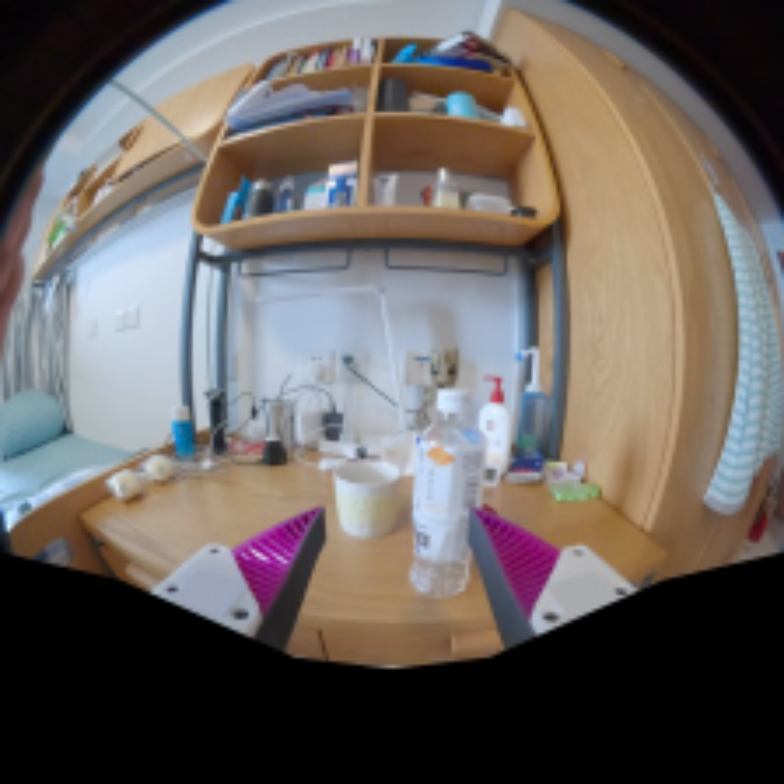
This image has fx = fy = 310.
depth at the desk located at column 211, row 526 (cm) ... 34.7
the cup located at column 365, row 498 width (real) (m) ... 0.079
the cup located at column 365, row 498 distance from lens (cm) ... 34.8
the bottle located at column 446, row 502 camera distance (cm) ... 22.8
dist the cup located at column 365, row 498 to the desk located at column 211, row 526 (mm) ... 237
